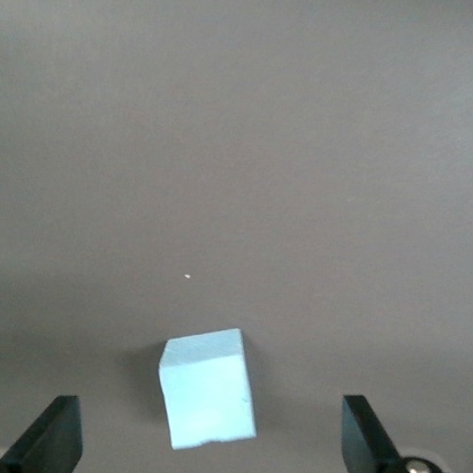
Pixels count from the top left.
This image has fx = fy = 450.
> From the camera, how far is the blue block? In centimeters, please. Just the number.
29.6
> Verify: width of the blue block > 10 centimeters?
no
